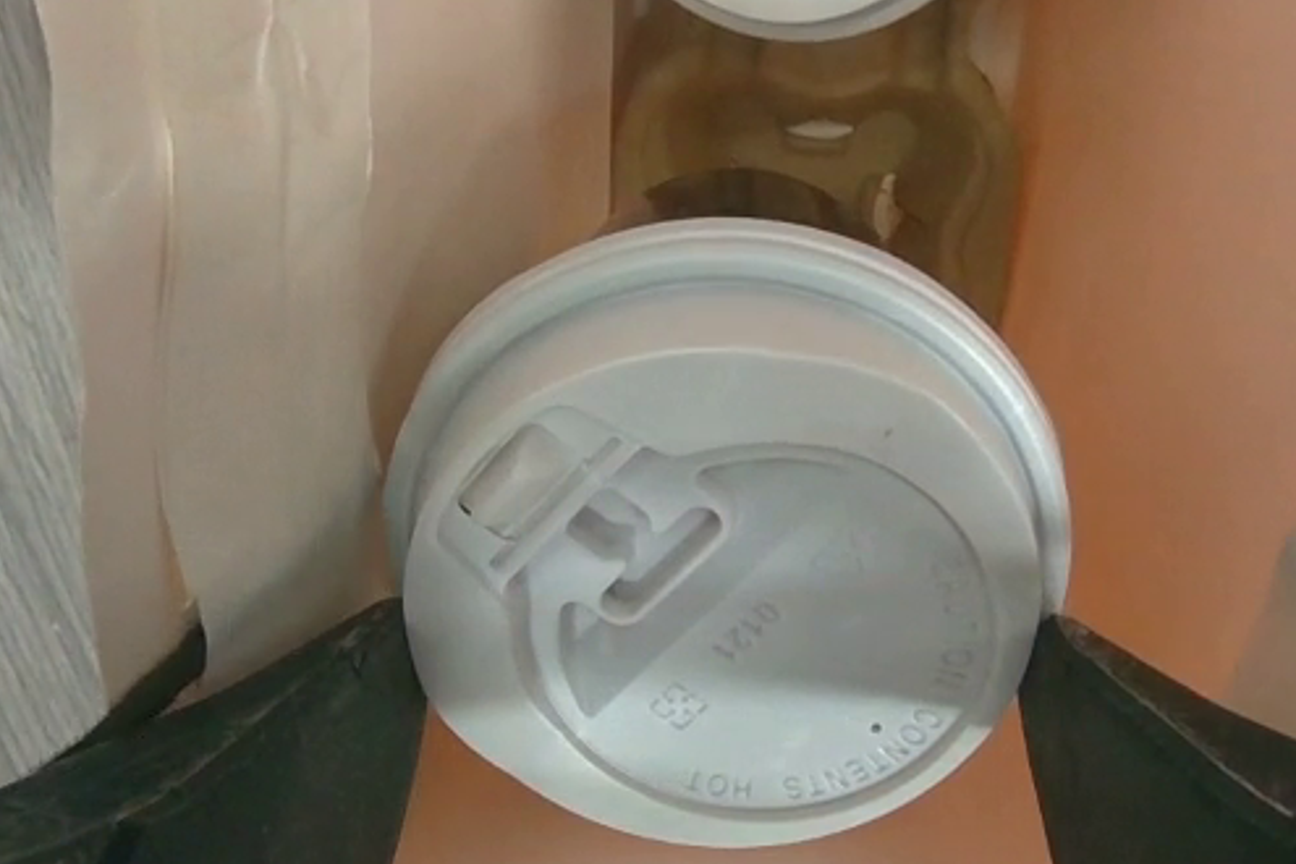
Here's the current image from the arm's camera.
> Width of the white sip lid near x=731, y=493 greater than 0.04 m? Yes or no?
Yes.
